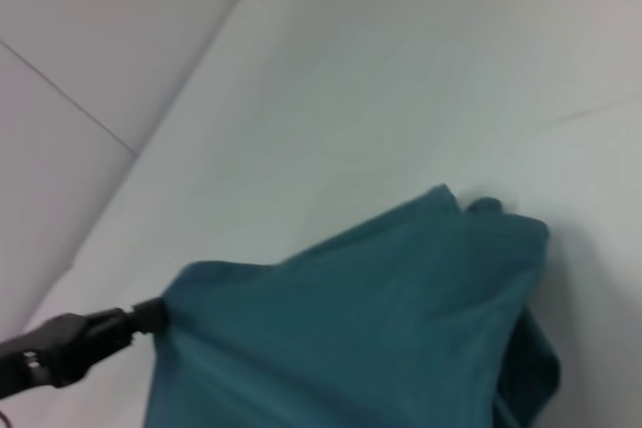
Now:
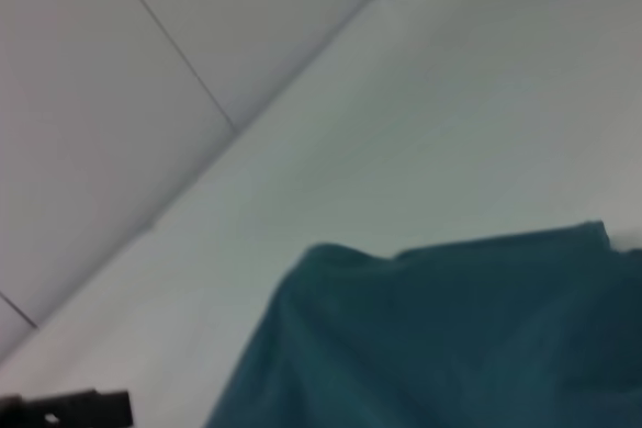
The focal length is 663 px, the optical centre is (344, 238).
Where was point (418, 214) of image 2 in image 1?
[308, 203]
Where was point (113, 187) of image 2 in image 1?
[23, 235]
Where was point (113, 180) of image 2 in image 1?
[22, 229]
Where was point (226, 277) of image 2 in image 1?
[147, 299]
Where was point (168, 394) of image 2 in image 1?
[111, 422]
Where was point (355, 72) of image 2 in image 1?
[236, 75]
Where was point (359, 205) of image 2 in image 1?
[256, 205]
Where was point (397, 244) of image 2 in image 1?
[293, 234]
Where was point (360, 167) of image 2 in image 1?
[253, 167]
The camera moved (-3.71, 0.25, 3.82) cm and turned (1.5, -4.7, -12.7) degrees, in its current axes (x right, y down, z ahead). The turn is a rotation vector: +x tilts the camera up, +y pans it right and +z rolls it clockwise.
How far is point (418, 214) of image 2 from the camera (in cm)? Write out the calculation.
Same point in image 1: (308, 203)
Lens distortion: small
With the camera's turn undone = (308, 203) rotated by (-1.5, 4.7, 12.7) degrees = (369, 219)
Parallax in x = 369 - 418 = -49 px
Pixels from centre = 369 - 344 = 25 px
Depth = (focal length * move right - pixels from centre * move ahead) / parallax = (663 * (-3.71) - 25 * 3.82) / (-49) = (-2459.73 - 95.5) / (-49) = -2555.23 / (-49) = 52.1 cm
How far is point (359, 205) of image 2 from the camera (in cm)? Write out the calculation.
Same point in image 1: (256, 205)
Lens distortion: small
With the camera's turn undone = (256, 205) rotated by (-1.5, 4.7, 12.7) degrees = (318, 210)
Parallax in x = 318 - 359 = -41 px
Pixels from centre = 318 - 344 = -26 px
Depth = (focal length * move right - pixels from centre * move ahead) / parallax = (663 * (-3.71) - (-26) * 3.82) / (-41) = (-2459.73 - (-99.32)) / (-41) = -2360.41 / (-41) = 57.6 cm
